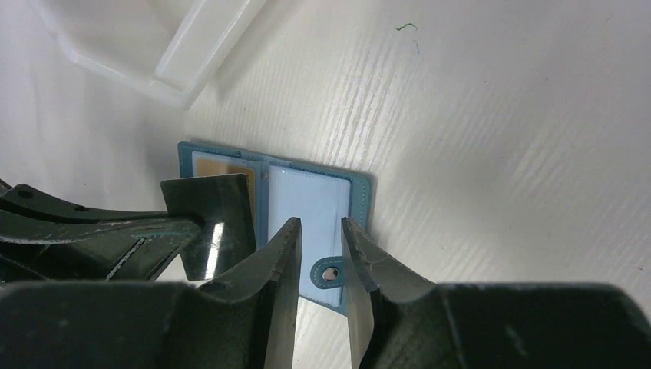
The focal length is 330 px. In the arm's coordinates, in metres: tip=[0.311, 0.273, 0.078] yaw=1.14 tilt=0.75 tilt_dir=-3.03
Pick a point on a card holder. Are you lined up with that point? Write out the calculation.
Card holder: pixel (312, 192)
Going straight down, the gripper lands at: (365, 188)
Gap right in the image ≈ -0.036 m
Gap up in the image ≈ -0.007 m
Image right, in the arm's axes = (cos(yaw), sin(yaw)) = (cos(1.14), sin(1.14)) = (0.418, 0.909)
Image up, in the arm's axes = (-sin(yaw), cos(yaw)) = (-0.909, 0.418)
Move = gap right × image right + gap up × image up = -0.036 × (0.418, 0.909) + (-0.007) × (-0.909, 0.418) = (-0.009, -0.036) m
Goal = tip + move = (0.311, 0.273) + (-0.009, -0.036) = (0.302, 0.237) m
Distance to move = √((-0.009)² + (-0.036)²) = 0.037 m
Lined up (within 0.02 m)? 0.037 ≥ 0.02, so no
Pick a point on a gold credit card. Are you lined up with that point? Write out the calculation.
Gold credit card: pixel (209, 167)
Going straight down, the gripper lands at: (365, 188)
Gap right in the image ≈ -0.122 m
Gap up in the image ≈ 0.003 m
Image right, in the arm's axes = (cos(yaw), sin(yaw)) = (cos(1.14), sin(1.14)) = (0.418, 0.909)
Image up, in the arm's axes = (-sin(yaw), cos(yaw)) = (-0.909, 0.418)
Move = gap right × image right + gap up × image up = -0.122 × (0.418, 0.909) + 0.003 × (-0.909, 0.418) = (-0.054, -0.110) m
Goal = tip + move = (0.311, 0.273) + (-0.054, -0.110) = (0.257, 0.163) m
Distance to move = √((-0.054)² + (-0.110)²) = 0.123 m
Lined up (within 0.02 m)? 0.123 ≥ 0.02, so no
